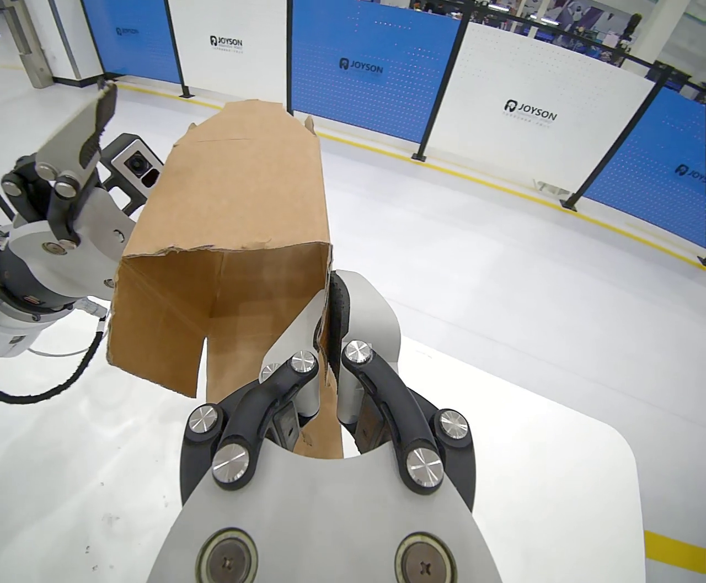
(1) Camera distance of the carton @ (243, 182), in m?
Solution: Approx. 0.127 m.
(2) Find the real distance, not the image one, between the counter @ (523, 441) and point (596, 175). Answer in m.
Solution: Approx. 2.753 m.
(3) Is the counter @ (523, 441) less than 0.2 m away from where the picture was taken?
Solution: No.
